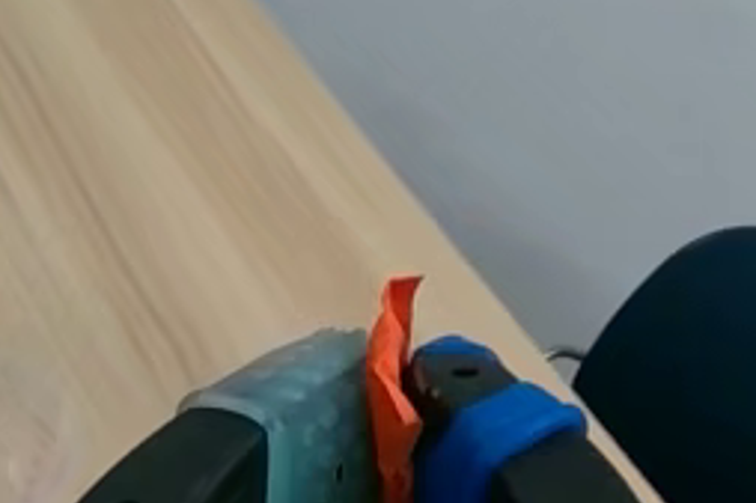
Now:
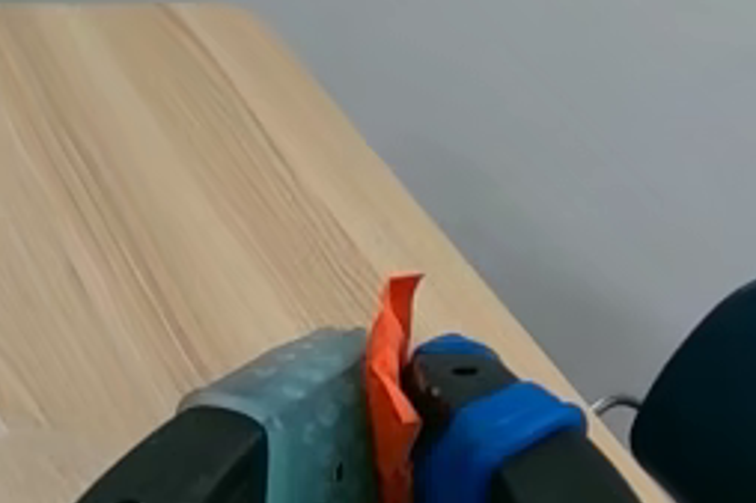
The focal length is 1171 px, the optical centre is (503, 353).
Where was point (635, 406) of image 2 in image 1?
[578, 358]
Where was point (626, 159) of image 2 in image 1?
[568, 110]
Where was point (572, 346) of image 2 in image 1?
[502, 300]
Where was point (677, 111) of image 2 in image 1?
[623, 64]
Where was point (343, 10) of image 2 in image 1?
out of view
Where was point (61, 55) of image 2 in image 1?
out of view
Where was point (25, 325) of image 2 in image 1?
out of view
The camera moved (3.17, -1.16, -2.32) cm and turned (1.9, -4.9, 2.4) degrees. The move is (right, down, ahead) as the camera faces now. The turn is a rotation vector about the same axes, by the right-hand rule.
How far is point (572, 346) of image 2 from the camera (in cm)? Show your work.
Same point in image 1: (502, 300)
Lens distortion: small
With the camera's turn undone = (502, 300) rotated by (-1.9, 4.9, -2.4) degrees = (601, 337)
Parallax in x = 601 - 572 = 29 px
Pixels from centre = 601 - 503 = 98 px
Depth = (focal length * move right - pixels from centre * move ahead) / parallax = (1171 * 3.17 - 98 * (-2.32)) / 29 = (3712.07 - (-227.36)) / 29 = 3939.43 / 29 = 135.8 cm
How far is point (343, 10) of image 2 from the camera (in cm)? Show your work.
Same point in image 1: out of view, so can't triangulate
Estimated depth ≈ 118.2 cm
